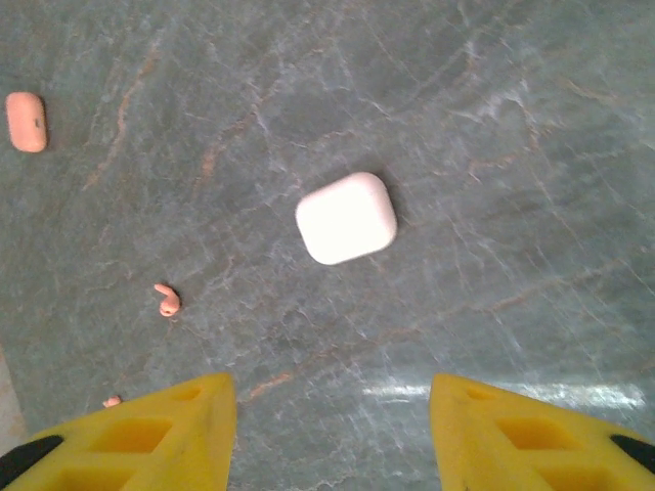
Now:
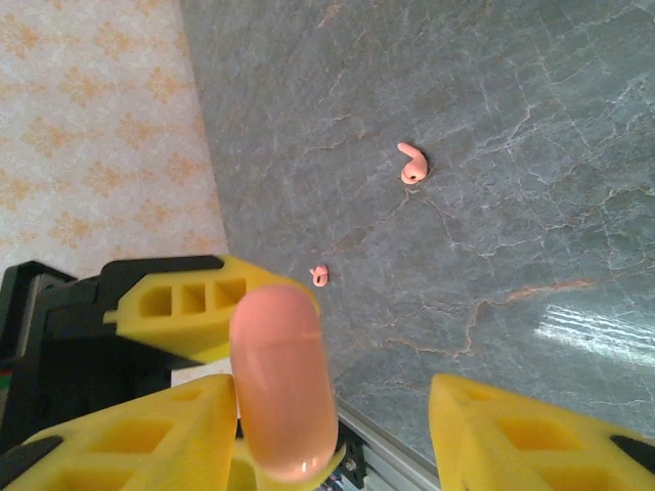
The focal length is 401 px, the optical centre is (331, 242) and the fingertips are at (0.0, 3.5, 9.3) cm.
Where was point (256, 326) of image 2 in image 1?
out of view
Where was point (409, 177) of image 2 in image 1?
[165, 312]
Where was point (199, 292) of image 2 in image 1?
out of view
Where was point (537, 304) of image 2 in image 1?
[267, 396]
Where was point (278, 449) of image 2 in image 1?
out of view
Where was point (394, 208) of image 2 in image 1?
[163, 335]
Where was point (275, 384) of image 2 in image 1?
out of view
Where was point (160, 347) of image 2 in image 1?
out of view
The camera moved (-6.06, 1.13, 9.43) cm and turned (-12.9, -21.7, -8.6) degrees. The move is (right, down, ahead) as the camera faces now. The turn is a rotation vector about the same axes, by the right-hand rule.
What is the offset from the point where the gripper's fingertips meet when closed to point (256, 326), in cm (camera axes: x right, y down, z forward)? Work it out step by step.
Match in image 1: out of view, so can't triangulate
Depth ≈ 9.1 cm
Right of the camera = (x − centre x) × depth ÷ focal length = (256 − 331) × 9.1 ÷ 401 = -1.7 cm
Down from the camera = (y − centre y) × depth ÷ focal length = (326 − 242) × 9.1 ÷ 401 = 1.9 cm
From the fingertips = (right, down, depth) − fingertips = (-1.7, 1.9, 9.1) − (0.0, 3.5, 9.3) = (-1.7, -1.6, -0.2) cm
Between the fingers? maybe
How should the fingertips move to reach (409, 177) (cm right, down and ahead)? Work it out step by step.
Match in image 1: (165, 312)
Lens distortion: small
Corrected for the turn = (165, 312) rotated by (12.9, 21.7, 8.6) degrees = (325, 206)
Disparity in x = 325 − 409 = -84 px
Pixels from centre = 325 − 331 = -6 px
Depth = (focal length × move right − pixels from centre × move ahead) ÷ disparity = (401 × (-6.06) − (-6) × 9.43) ÷ (-84) = (-2430.06 − (-56.58)) ÷ (-84) = -2373.48 ÷ (-84) = 28.3 cm
Right of the camera = (x − centre x) × depth ÷ focal length = (409 − 331) × 28.3 ÷ 401 = 5.5 cm
Down from the camera = (y − centre y) × depth ÷ focal length = (177 − 242) × 28.3 ÷ 401 = -4.6 cm
From the fingertips = (right, down, depth) − fingertips = (5.5, -4.6, 28.3) − (0.0, 3.5, 9.3) = (5.5, -8.1, 19.0) cm
Between the fingers? no
